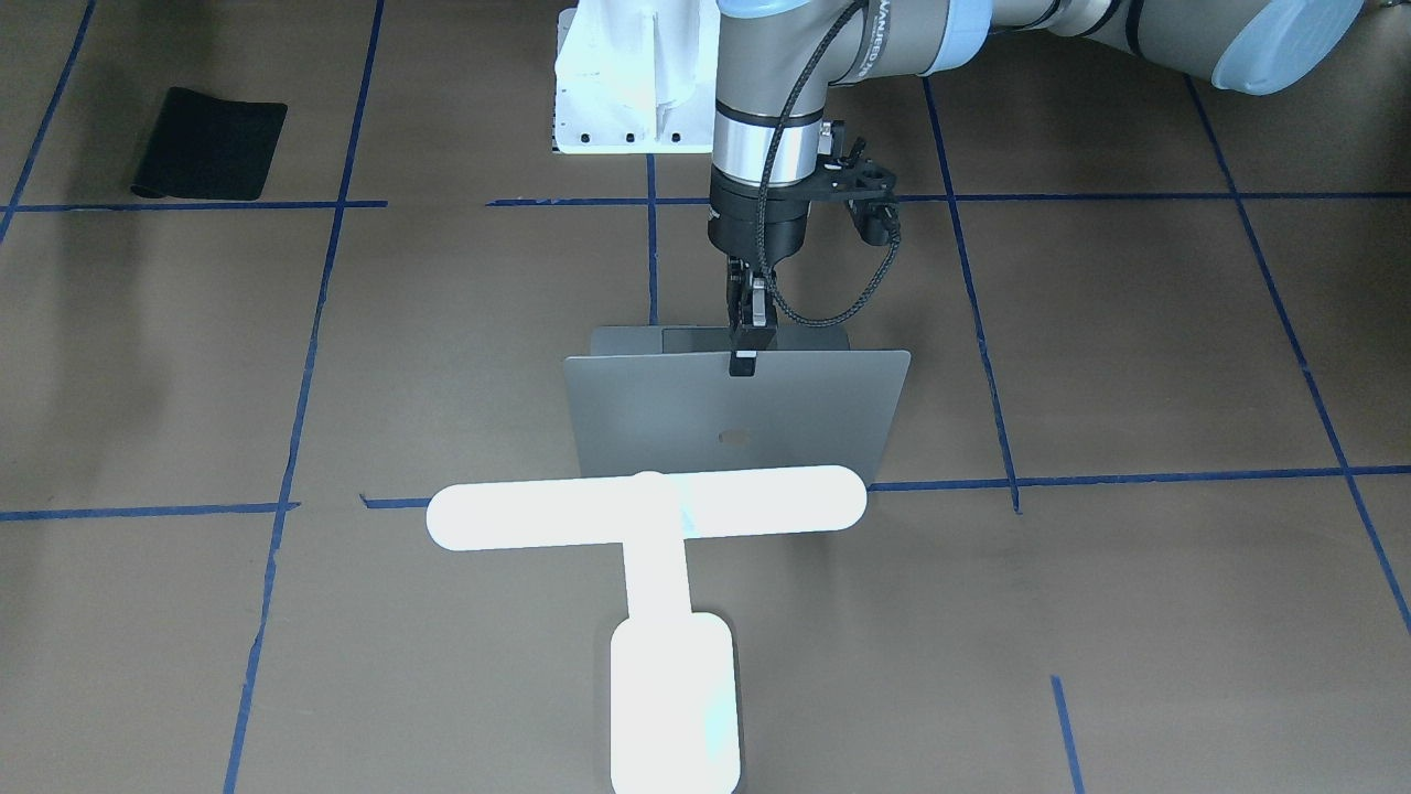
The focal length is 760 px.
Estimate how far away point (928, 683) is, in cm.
76.6
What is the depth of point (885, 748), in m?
0.743
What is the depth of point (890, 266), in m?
0.968
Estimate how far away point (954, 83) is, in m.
1.115
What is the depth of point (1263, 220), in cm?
102.9
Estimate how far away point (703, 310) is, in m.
0.931
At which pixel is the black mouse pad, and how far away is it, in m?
(201, 146), 0.998 m
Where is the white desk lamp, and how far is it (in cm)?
(674, 720), 42.5 cm
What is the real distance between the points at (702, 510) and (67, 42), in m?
1.209
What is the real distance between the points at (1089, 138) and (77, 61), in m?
1.411
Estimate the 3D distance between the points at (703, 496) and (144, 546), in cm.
66.2
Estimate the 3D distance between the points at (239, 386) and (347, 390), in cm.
12.3
